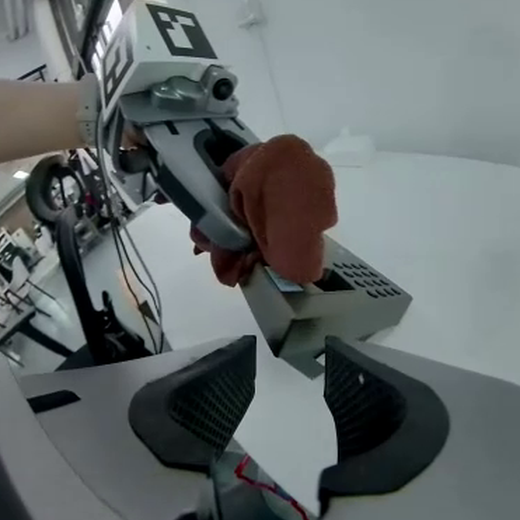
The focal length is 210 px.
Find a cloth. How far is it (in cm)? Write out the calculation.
Pixel: (281, 184)
Opposite edges: (261, 143), (265, 262)
Size in the image = √((265 − 261)² + (262 − 143)²) = 119 px
Physical size ≈ 6.4 cm
Distance from the camera = focal length × physical size / size in the image = 210 × 6.4 / 119 = 11.3 cm
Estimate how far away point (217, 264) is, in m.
0.135
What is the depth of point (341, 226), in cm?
32.1
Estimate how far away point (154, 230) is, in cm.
53.5
